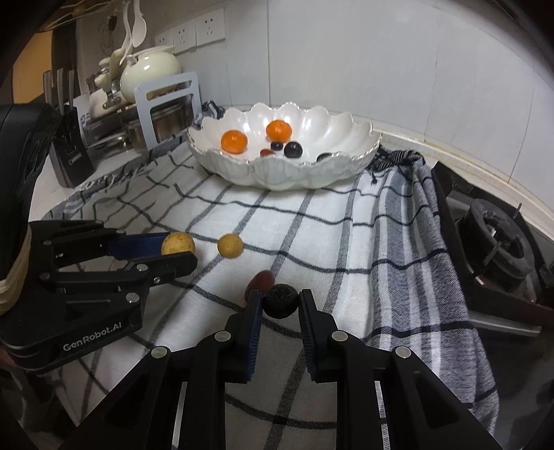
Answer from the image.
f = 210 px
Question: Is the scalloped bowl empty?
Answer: No, it has items in it.

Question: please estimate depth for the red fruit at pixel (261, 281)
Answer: Roughly 6.2 inches.

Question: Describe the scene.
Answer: A kitchen counter is covered with a white and dark checked cloth, and a white scalloped bowl holding orange and dark round items sits near the back wall. A black gripper in the foreground holds a dark round item, while another black robot arm on the left has a tan round item at its tip. Kitchenware stands at the back left, and a black stove is on the right.

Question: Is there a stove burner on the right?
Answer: Yes, a black one.

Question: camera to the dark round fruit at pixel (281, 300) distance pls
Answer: Roughly 4.6 inches.

